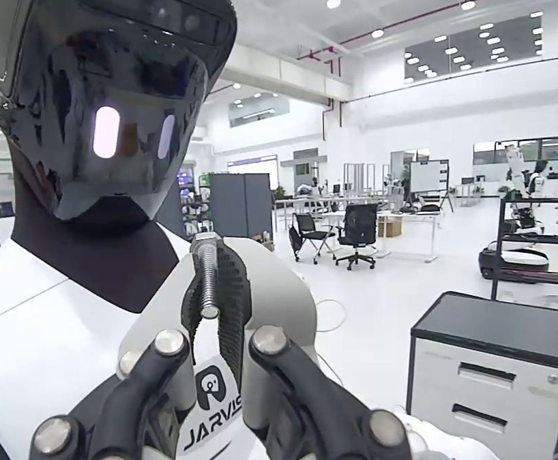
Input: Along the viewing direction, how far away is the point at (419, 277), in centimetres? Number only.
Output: 412.9
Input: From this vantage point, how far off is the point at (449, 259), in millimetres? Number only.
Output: 4604
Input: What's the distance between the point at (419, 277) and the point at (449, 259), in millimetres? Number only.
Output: 776
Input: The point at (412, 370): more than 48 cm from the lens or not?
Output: Yes
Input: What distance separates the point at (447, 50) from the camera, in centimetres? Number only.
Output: 567.3
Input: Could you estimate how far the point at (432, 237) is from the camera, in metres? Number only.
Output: 4.826
